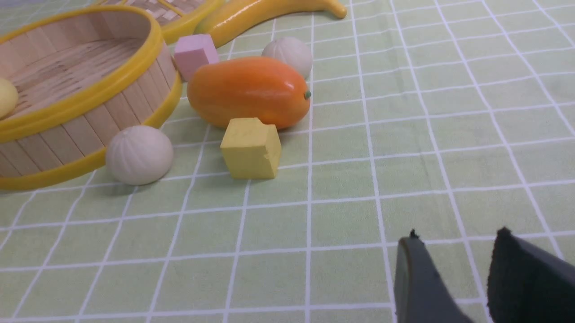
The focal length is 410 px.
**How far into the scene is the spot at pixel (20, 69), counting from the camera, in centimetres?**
46.9 centimetres.

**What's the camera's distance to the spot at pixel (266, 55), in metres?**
It's about 0.379 metres away.

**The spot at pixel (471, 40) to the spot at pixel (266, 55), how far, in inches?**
roughly 7.5 inches

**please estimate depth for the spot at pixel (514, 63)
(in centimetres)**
Around 34.1 centimetres.

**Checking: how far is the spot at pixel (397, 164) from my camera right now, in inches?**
11.4 inches, roughly.

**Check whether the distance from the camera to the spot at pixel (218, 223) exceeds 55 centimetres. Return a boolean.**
False

